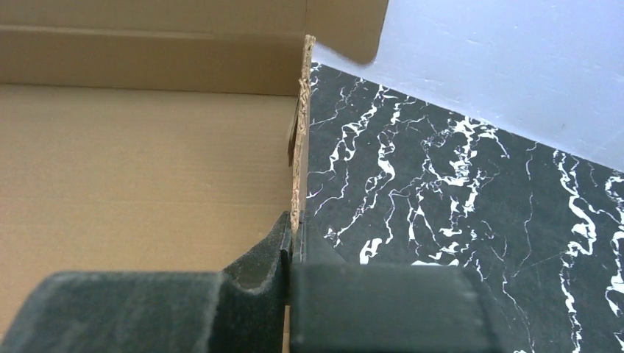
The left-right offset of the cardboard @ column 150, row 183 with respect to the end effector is ninety-four millimetres to the left.
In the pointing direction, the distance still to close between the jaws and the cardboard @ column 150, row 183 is forty-six millimetres.
